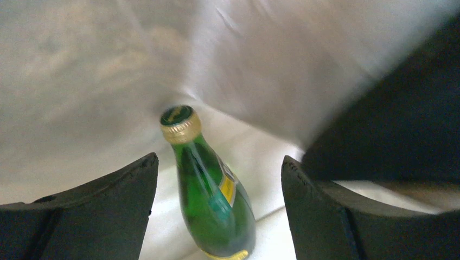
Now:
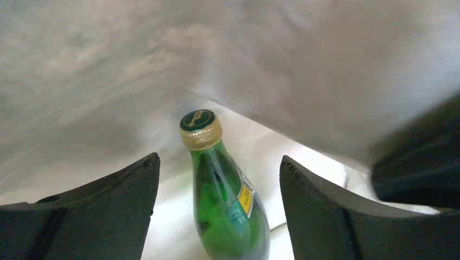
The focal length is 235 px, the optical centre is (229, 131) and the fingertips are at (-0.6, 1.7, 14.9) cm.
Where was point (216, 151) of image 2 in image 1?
[196, 144]
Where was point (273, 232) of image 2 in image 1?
[259, 222]
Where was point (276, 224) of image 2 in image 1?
[262, 215]
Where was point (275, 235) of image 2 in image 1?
[260, 225]
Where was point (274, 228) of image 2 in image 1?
[260, 218]
